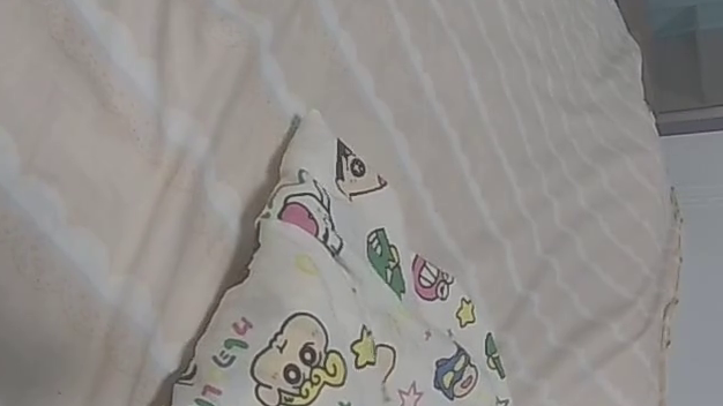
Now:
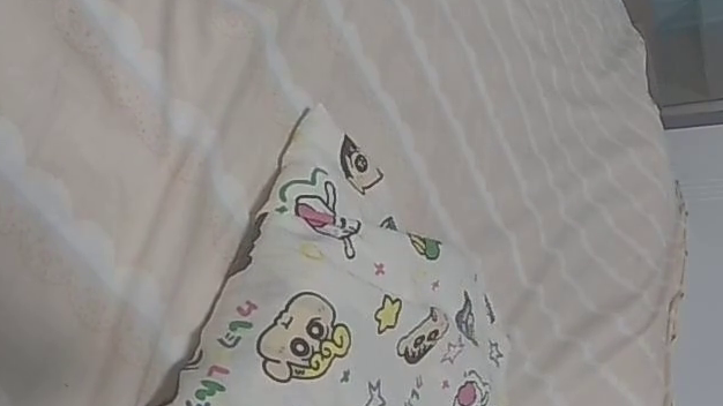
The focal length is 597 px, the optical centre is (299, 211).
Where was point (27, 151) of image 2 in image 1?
[21, 159]
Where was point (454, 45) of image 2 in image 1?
[449, 53]
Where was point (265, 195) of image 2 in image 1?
[258, 202]
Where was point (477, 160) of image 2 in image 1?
[472, 168]
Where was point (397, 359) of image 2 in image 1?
[388, 372]
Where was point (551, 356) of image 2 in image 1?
[545, 363]
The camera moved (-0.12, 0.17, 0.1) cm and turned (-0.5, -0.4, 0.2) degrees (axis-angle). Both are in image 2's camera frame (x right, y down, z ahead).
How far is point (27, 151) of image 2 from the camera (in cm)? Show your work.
Same point in image 1: (21, 159)
Lens distortion: too large to triangulate
Estimated depth ≈ 22.0 cm
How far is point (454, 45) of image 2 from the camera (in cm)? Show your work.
Same point in image 1: (449, 53)
Lens distortion: small
Corrected for the turn = (449, 53) rotated by (0.5, 0.4, -0.2) degrees = (453, 47)
Shift in y = 47 - 45 = 2 px, too small to triangulate
Estimated depth ≈ 52.0 cm
